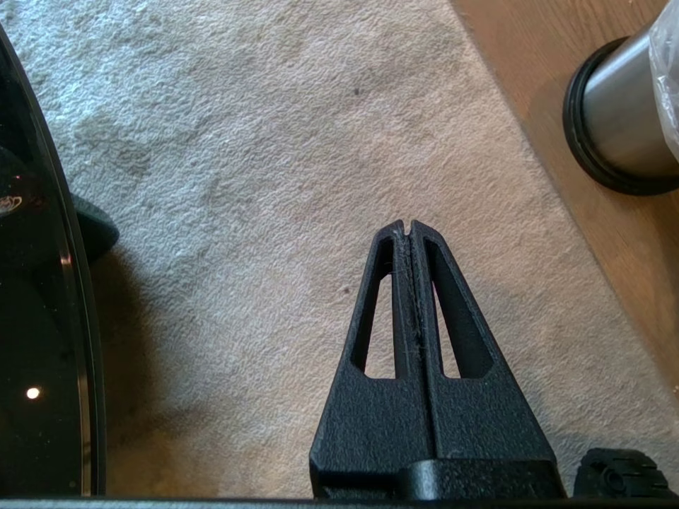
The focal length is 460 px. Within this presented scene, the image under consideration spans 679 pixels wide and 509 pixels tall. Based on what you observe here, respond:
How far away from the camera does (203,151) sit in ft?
2.211

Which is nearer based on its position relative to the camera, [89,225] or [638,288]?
[89,225]

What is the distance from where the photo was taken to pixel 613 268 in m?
0.643

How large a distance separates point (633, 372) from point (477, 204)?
0.330 meters

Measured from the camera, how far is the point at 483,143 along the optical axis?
661 millimetres

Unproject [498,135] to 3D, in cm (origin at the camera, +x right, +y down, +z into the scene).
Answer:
(23.1, -17.3, 66.1)

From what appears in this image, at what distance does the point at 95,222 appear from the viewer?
0.576 meters

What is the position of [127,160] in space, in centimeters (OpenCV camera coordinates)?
(-30.2, -13.4, 67.8)

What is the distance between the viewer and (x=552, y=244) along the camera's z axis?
0.648 metres

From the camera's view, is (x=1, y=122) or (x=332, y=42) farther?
(x=332, y=42)

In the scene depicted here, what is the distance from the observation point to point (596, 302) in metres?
0.640

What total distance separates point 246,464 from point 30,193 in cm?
53.2

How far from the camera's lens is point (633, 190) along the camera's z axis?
0.636m

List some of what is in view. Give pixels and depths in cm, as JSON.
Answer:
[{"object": "bin", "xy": [628, 120], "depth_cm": 55.7}]

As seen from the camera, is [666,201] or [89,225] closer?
[89,225]

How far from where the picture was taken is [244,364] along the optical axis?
65.1 cm

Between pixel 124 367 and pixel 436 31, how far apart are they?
0.658 metres

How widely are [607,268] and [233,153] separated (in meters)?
0.563
